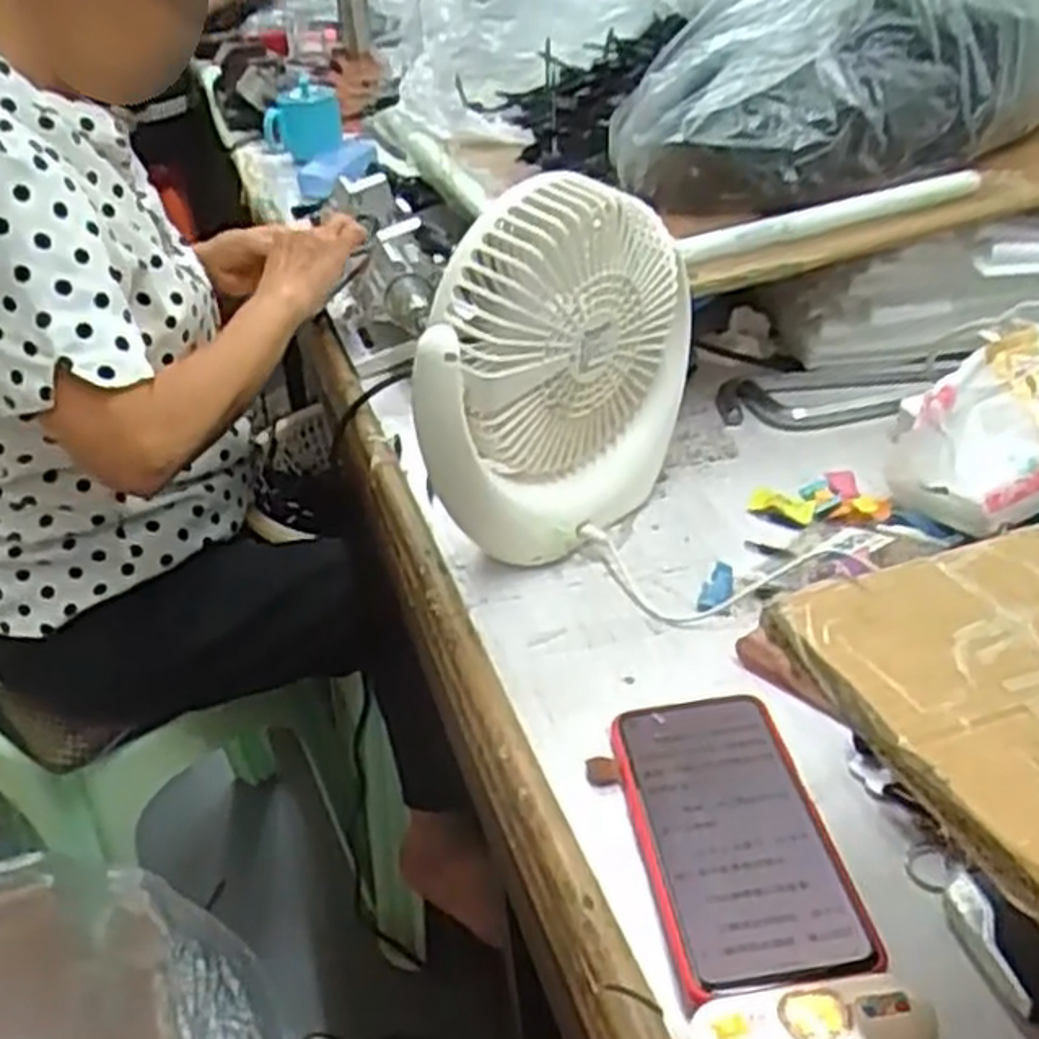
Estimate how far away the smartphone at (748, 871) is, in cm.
47.3
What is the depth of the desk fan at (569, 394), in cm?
64.2
